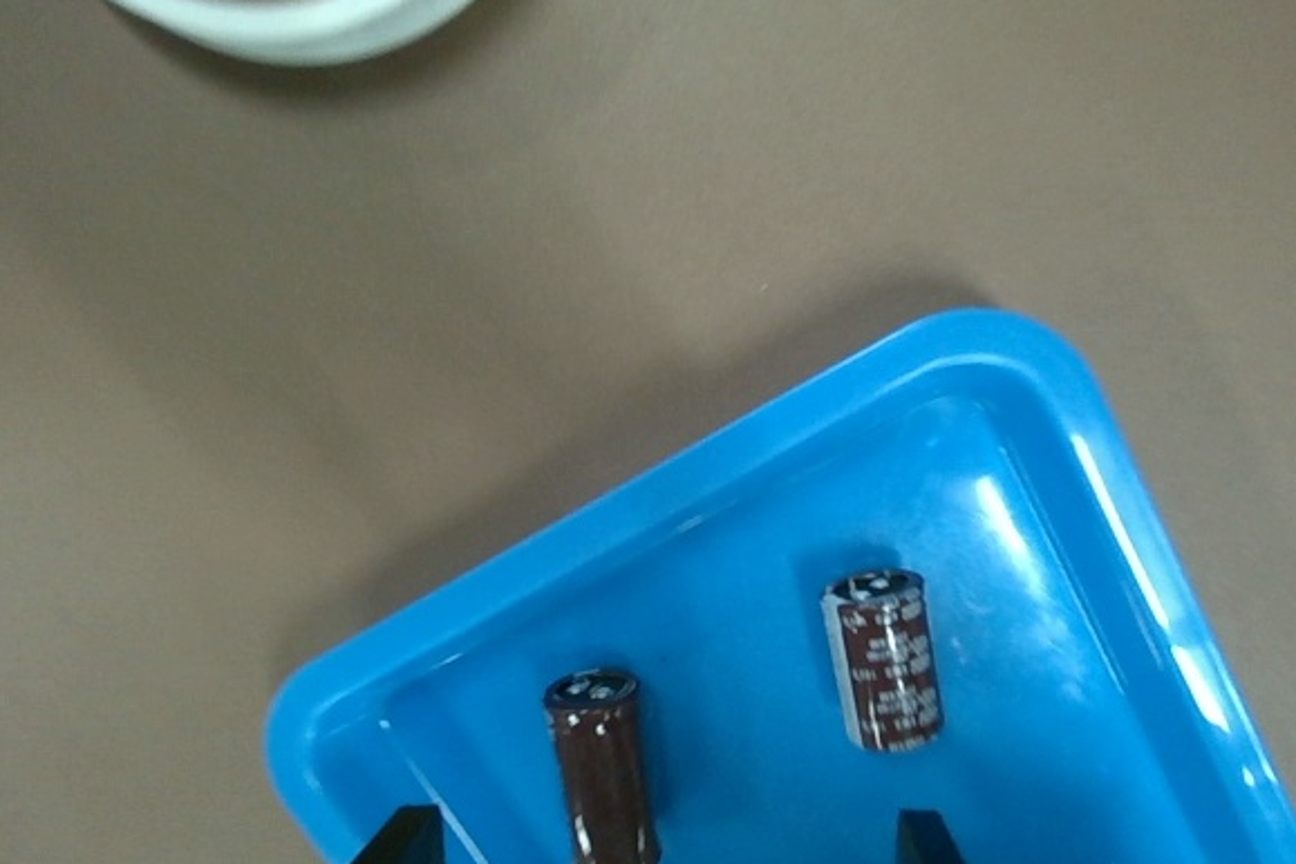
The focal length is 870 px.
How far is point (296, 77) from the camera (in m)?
0.237
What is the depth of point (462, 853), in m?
0.294
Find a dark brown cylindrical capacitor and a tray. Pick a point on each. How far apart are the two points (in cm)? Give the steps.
Dark brown cylindrical capacitor: pixel (594, 724), depth ≈ 25.1 cm
Tray: pixel (1102, 780), depth ≈ 27.9 cm
Gap in the image plane ≈ 16.1 cm
Depth gap = 27.9 − 25.1 = 2.8 cm
Straight-line distance = √(gap in the image plane² + depth gap²) = √(16.1² + 2.8²) = 16.3 cm
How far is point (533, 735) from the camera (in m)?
0.285
